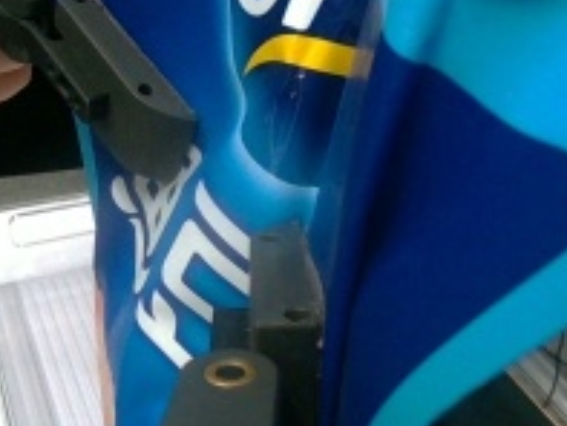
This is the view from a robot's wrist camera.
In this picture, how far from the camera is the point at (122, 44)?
Approximately 13.2 cm.
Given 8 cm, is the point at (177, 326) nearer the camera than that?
No.
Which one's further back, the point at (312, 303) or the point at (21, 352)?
The point at (21, 352).
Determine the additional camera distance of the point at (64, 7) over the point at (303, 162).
Approximately 3.3 cm.
